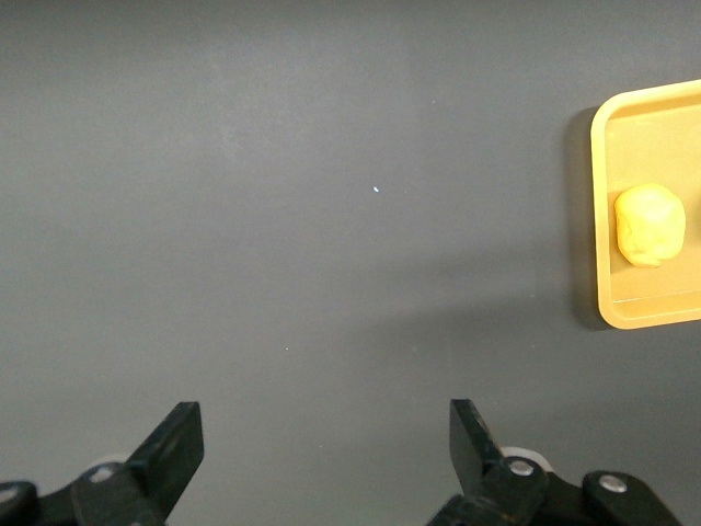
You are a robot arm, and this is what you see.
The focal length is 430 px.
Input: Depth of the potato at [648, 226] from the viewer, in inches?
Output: 17.4 inches
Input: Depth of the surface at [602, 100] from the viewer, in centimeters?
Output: 46.3 centimeters
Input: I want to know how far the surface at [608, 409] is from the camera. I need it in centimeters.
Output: 54.2 centimeters
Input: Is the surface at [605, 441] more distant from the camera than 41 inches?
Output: no
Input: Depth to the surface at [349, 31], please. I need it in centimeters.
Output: 45.4 centimeters
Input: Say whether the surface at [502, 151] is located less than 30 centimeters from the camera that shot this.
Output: no
